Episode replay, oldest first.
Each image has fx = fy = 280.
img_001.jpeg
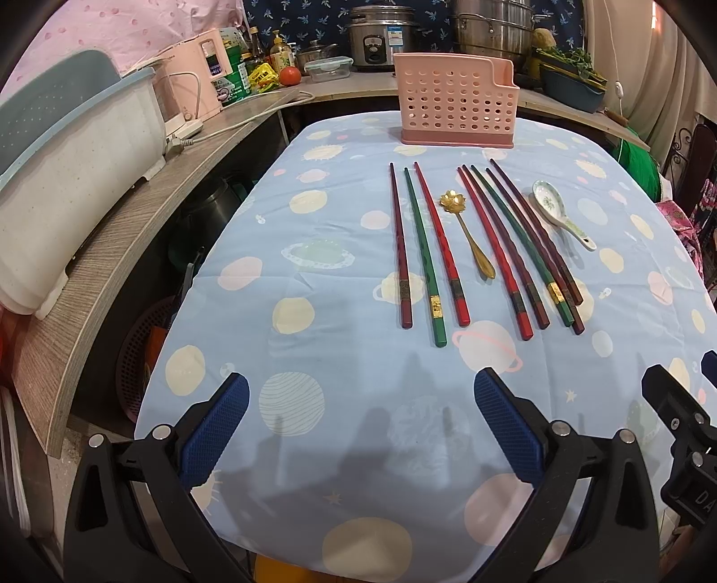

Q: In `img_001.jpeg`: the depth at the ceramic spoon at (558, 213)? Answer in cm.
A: about 23.7 centimeters
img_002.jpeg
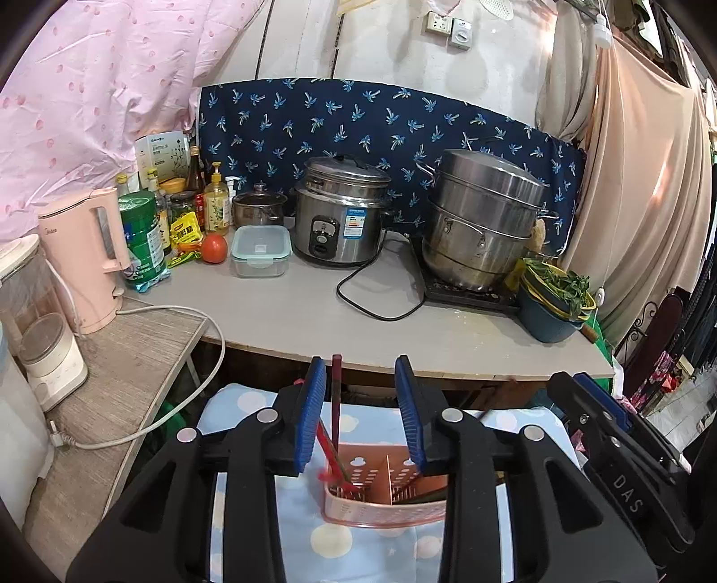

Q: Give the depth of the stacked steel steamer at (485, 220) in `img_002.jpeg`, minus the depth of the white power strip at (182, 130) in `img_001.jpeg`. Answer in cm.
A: 14.6 centimeters
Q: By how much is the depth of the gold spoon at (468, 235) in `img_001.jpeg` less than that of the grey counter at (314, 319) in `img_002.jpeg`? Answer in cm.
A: 30.0 centimeters
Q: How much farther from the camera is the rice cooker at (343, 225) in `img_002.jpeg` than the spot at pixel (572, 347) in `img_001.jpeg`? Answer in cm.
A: 48.2 centimeters
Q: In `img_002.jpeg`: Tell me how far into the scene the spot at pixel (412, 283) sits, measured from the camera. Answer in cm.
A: about 72.8 centimeters
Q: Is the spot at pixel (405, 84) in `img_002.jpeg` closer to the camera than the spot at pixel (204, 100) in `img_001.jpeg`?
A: no
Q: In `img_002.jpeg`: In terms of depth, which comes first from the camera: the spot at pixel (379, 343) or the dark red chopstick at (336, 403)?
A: the dark red chopstick at (336, 403)
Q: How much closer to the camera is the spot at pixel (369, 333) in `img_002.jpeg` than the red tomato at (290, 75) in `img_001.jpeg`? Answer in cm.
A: 13.8 centimeters
